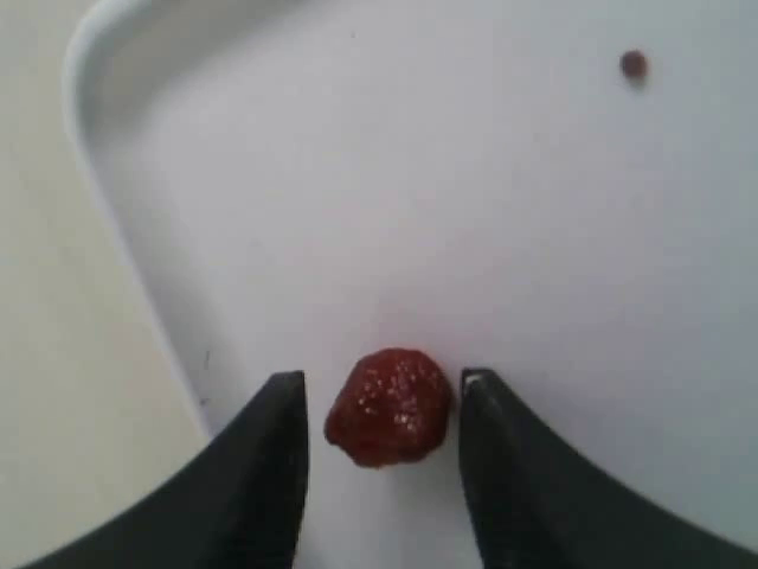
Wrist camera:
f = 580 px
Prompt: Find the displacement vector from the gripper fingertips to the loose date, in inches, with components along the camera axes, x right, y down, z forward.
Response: (0.0, 0.0, 0.1)

